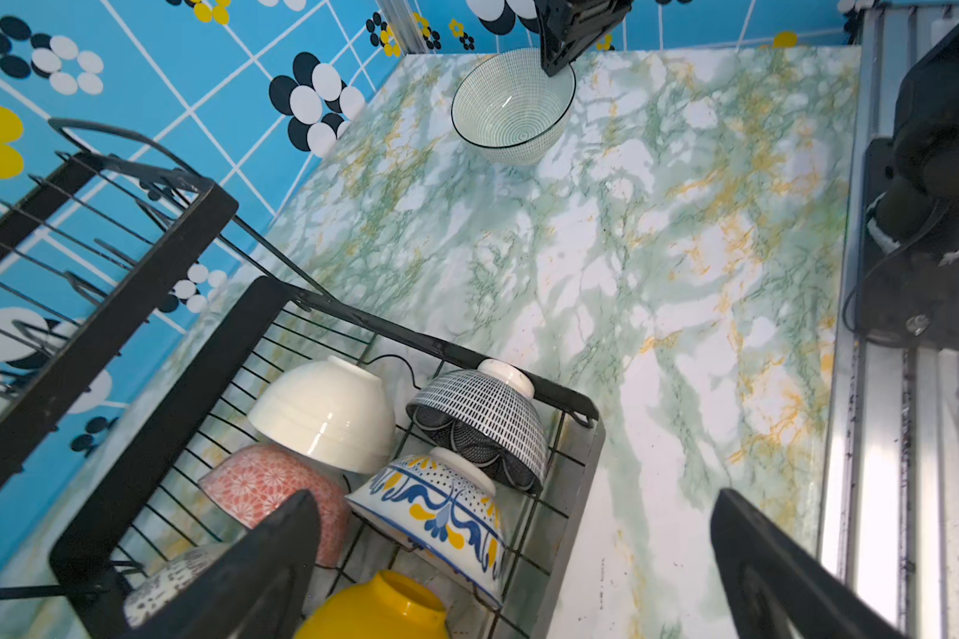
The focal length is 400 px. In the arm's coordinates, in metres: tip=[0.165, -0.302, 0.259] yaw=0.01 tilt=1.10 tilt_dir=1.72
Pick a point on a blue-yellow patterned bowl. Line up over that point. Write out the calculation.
Blue-yellow patterned bowl: pixel (425, 500)
Going straight down, the gripper lands at: (603, 562)
Gap right in the image ≈ -0.088 m
Gap up in the image ≈ 0.026 m
Image right, in the arm's axes = (cos(yaw), sin(yaw)) = (cos(0.01), sin(0.01)) = (1.000, 0.010)
Image up, in the arm's axes = (-sin(yaw), cos(yaw)) = (-0.010, 1.000)
Move = gap right × image right + gap up × image up = -0.088 × (1.000, 0.010) + 0.026 × (-0.010, 1.000) = (-0.088, 0.025) m
Target = tip + move = (0.165, -0.302) + (-0.088, 0.025) = (0.077, -0.277) m
Distance to move = √((-0.088)² + 0.025²) = 0.091 m
Lined up before moving (within 0.02 m)? 0.091 ≥ 0.02, so no
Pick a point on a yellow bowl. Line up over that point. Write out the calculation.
Yellow bowl: pixel (382, 621)
Going straight down, the gripper lands at: (603, 562)
Gap right in the image ≈ -0.120 m
Gap up in the image ≈ -0.028 m
Image right, in the arm's axes = (cos(yaw), sin(yaw)) = (cos(0.01), sin(0.01)) = (1.000, 0.010)
Image up, in the arm's axes = (-sin(yaw), cos(yaw)) = (-0.010, 1.000)
Move = gap right × image right + gap up × image up = -0.120 × (1.000, 0.010) + (-0.028) × (-0.010, 1.000) = (-0.120, -0.029) m
Target = tip + move = (0.165, -0.302) + (-0.120, -0.029) = (0.045, -0.331) m
Distance to move = √((-0.120)² + (-0.029)²) = 0.123 m
Lined up before moving (within 0.02 m)? 0.123 ≥ 0.02, so no
